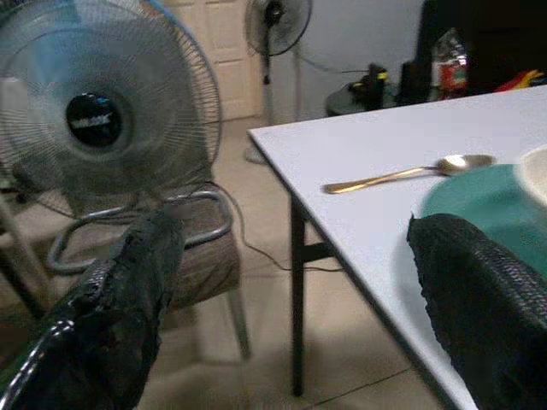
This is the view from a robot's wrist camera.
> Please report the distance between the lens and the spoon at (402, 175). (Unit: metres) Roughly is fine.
0.37m
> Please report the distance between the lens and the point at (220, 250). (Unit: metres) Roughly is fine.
0.71m
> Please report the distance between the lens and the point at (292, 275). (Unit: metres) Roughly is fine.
0.66m
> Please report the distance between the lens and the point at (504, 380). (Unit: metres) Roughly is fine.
0.06m
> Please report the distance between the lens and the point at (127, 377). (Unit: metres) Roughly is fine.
0.07m
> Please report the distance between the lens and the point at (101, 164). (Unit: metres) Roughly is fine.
0.65m
